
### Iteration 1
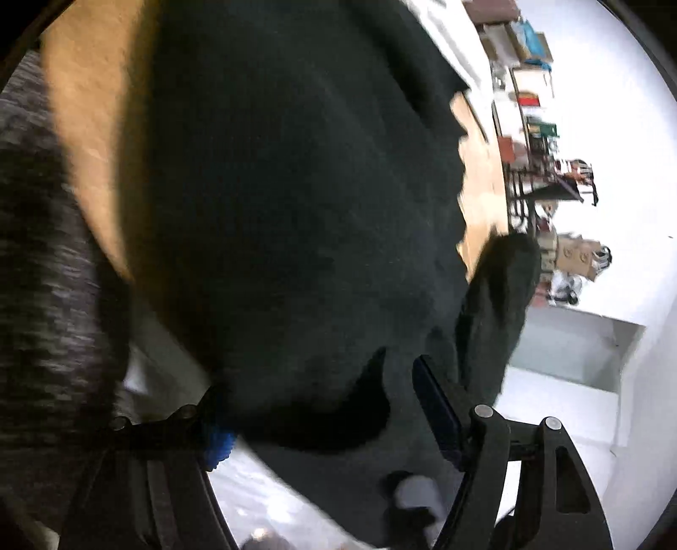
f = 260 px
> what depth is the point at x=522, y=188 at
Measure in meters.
1.71
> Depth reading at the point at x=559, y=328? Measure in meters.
3.16
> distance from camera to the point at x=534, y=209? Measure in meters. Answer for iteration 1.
1.82
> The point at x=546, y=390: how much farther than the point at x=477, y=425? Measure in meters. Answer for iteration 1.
2.75

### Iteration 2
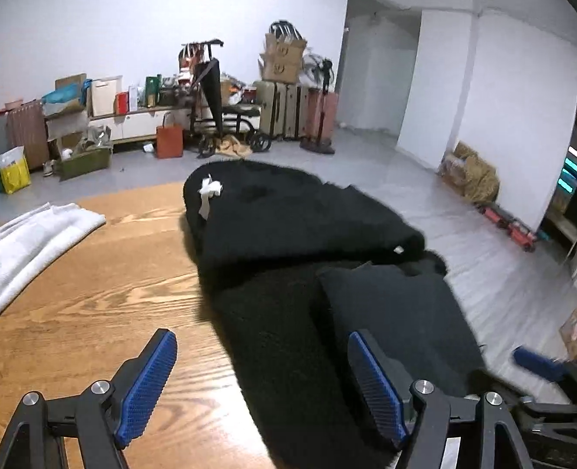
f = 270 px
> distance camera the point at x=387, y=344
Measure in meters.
0.22
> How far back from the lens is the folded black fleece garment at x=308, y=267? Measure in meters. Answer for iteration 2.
0.33
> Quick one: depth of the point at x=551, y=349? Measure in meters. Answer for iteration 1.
3.21
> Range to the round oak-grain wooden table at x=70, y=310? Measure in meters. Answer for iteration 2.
0.29
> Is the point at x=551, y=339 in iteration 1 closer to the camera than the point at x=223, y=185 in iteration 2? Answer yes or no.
no
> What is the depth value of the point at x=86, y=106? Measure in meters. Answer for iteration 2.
1.64
